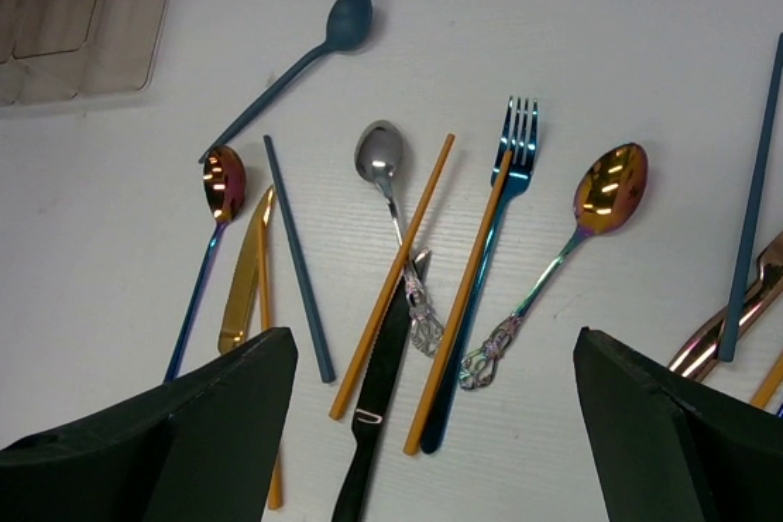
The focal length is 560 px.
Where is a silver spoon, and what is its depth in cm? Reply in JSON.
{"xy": [377, 153], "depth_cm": 35.7}
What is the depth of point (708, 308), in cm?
28.6
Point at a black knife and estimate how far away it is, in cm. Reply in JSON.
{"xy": [390, 343], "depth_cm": 33.4}
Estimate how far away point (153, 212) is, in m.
0.424
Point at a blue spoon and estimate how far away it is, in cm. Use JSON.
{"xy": [349, 19], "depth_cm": 38.4}
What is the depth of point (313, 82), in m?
0.403
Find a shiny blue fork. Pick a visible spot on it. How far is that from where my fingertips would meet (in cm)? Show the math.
Where the fingertips would meet: at (431, 341), depth ≈ 14.9 cm
Shiny blue fork: at (518, 137), depth ≈ 33.4 cm
Forward = object depth − fingertip depth = 33.4 − 14.9 = 18.5 cm
Right of the fingertips ≈ 5.2 cm
Down from the fingertips ≈ -9.6 cm
Distance = √(forward² + right² + down²) = √(18.5² + 5.2² + (-9.6)²) = 21.5 cm
